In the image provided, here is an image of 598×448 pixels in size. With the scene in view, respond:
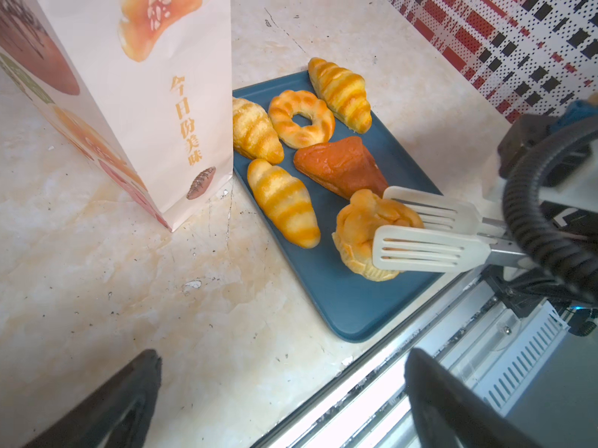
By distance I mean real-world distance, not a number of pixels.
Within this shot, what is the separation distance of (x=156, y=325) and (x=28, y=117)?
0.31 m

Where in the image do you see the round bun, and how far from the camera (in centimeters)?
[365, 228], 24.5 centimeters

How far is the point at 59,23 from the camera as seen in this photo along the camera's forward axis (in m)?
0.10

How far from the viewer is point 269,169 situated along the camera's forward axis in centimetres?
32.3

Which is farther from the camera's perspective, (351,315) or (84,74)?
(351,315)

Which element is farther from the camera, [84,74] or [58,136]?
[58,136]

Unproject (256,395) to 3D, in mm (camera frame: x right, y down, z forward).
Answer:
(-43, 161, 251)

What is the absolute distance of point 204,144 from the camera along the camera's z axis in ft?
0.79

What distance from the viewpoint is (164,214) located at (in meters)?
0.25

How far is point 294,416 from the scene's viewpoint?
0.25 meters

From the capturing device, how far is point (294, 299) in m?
0.30

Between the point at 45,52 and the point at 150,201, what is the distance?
13.4 centimetres

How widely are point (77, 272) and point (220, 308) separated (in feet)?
0.51

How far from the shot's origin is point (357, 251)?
24.9cm

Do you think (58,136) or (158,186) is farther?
(58,136)

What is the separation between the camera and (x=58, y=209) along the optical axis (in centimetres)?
27.0

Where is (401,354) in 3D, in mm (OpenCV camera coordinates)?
(119, 143, 306)

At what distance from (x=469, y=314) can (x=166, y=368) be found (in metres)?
0.37
